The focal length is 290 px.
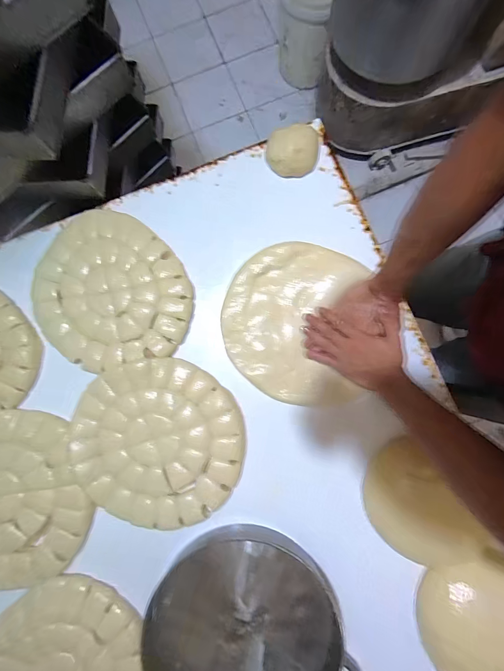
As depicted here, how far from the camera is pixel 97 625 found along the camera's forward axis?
48.7 cm

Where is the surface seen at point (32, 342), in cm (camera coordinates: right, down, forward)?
(-41.3, 1.4, 55.0)

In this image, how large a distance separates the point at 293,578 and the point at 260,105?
73.72 inches

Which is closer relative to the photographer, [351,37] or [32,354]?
[32,354]

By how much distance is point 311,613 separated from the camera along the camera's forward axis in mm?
514

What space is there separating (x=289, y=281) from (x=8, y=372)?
0.55 metres

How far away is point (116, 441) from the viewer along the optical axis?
0.52m

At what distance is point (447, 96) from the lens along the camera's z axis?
1161 millimetres

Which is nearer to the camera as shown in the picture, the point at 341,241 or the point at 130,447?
the point at 130,447

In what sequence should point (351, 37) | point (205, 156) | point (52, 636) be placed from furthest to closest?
point (205, 156), point (351, 37), point (52, 636)

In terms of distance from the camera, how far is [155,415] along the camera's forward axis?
528 millimetres

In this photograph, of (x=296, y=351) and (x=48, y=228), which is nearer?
(x=296, y=351)

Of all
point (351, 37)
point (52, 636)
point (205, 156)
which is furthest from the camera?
point (205, 156)

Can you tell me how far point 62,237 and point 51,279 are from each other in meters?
0.09

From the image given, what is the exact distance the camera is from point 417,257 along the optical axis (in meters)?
0.39

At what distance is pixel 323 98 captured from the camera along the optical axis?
122.3cm

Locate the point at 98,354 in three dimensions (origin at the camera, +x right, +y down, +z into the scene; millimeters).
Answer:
(-283, 36, 540)

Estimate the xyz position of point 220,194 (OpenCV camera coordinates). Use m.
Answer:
(-0.063, -0.287, 0.593)

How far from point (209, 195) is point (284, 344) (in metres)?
0.34

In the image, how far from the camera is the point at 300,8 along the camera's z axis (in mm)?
1136

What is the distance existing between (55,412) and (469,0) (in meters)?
1.50

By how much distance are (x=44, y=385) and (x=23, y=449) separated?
0.12m

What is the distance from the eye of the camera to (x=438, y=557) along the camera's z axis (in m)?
0.48
